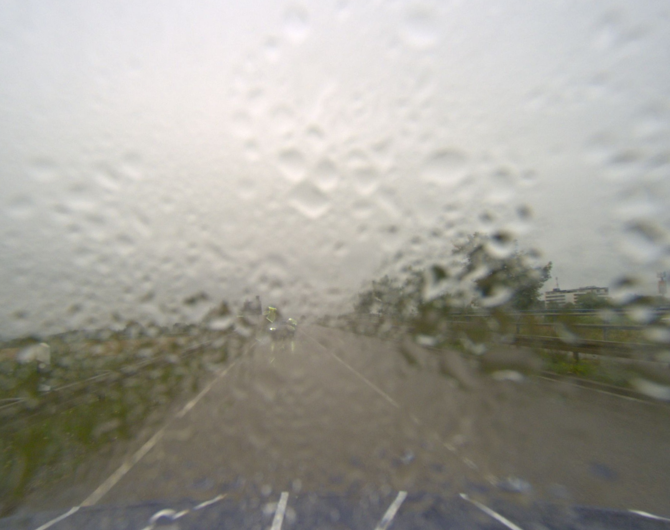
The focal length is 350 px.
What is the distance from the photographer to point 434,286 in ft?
113

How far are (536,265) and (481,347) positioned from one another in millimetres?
12107

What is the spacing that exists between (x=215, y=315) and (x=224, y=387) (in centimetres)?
3528

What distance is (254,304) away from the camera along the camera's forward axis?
58.2 m

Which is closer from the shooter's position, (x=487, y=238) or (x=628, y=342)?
(x=628, y=342)

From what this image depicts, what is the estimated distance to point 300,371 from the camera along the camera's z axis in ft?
32.1

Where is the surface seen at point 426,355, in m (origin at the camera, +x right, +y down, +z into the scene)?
(3.33, 3.37, 13.20)

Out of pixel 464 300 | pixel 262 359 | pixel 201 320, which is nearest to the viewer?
pixel 262 359

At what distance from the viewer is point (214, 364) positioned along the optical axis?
35.9 feet

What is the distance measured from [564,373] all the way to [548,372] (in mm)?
520

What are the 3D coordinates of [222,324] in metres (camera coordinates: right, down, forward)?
(-13.71, 7.08, 40.38)

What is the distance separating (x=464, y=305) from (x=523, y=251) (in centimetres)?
742

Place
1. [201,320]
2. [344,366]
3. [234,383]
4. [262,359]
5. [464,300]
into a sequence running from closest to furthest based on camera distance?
[234,383] → [344,366] → [262,359] → [464,300] → [201,320]

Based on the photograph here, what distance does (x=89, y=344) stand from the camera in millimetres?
9293

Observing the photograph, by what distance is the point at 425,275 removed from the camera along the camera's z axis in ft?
116

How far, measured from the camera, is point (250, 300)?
58.1 meters

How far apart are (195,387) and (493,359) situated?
8.38 m

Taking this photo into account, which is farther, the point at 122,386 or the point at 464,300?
the point at 464,300

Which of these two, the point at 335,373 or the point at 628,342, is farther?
the point at 628,342

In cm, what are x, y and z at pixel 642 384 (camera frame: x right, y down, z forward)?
(520, 209, 656)

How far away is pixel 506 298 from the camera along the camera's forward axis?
887 inches

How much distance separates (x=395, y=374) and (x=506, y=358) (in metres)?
3.55

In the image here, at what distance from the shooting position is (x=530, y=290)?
74.2ft
